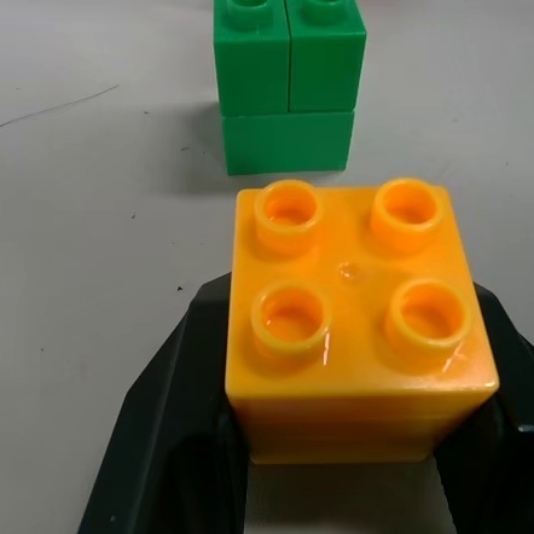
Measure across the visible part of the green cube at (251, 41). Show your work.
Real size ≈ 1.5 cm
Opposite edges: (214, 41), (289, 41)
Apparent size = 289 - 214 = 75 px
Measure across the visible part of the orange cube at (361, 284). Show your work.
Real size ≈ 4.3 cm
Opposite edges: (360, 188), (363, 461)
Apparent size = sqrt((363 - 360)^2 + (461 - 188)^2) = 273 px
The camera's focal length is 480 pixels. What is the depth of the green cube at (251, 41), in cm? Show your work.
Depth = focal length * real size / apparent size = 480 * 1.5 / 75 = 9.6 cm
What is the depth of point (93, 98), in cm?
14.0
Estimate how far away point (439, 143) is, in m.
0.131
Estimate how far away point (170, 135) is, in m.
0.132
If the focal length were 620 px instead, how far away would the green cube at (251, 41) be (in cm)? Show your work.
Depth = focal length * real size / apparent size = 620 * 1.5 / 75 = 12.4 cm
